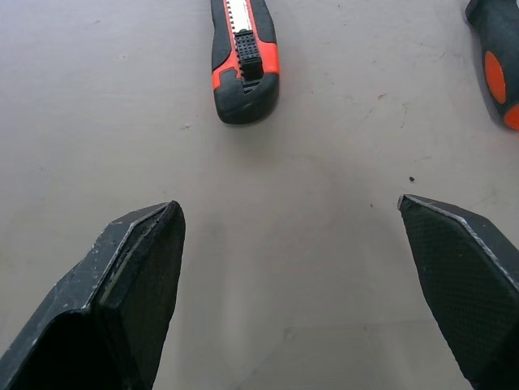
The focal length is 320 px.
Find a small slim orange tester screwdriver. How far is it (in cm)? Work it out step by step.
Location: (246, 61)
Opposite edges: (211, 62), (278, 61)
Size in pixels = sqrt((278 - 211)^2 + (62 - 61)^2) = 67 px
Real size: about 3.3 cm
Distance from the camera = focal length * real size / size in pixels = 320 * 3.3 / 67 = 15.8 cm
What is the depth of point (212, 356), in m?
0.117
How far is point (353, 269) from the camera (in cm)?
12.4
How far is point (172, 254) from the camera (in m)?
0.087
